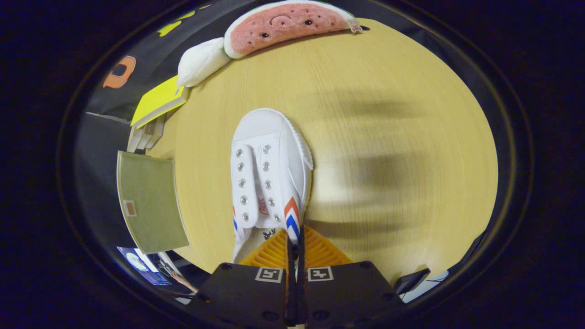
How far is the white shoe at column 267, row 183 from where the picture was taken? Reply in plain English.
The estimated depth of the white shoe at column 267, row 183 from the camera is 14.1 centimeters.
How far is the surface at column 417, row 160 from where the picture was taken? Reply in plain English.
The estimated depth of the surface at column 417, row 160 from the camera is 11.2 centimeters.
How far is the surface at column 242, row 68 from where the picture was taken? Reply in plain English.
The estimated depth of the surface at column 242, row 68 from the camera is 22.1 centimeters.
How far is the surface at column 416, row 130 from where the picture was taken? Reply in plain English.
The estimated depth of the surface at column 416, row 130 from the camera is 11.4 centimeters.
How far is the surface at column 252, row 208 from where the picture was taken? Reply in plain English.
The estimated depth of the surface at column 252, row 208 from the camera is 13.1 centimeters.
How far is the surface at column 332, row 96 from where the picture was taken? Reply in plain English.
The estimated depth of the surface at column 332, row 96 from the camera is 15.2 centimeters.
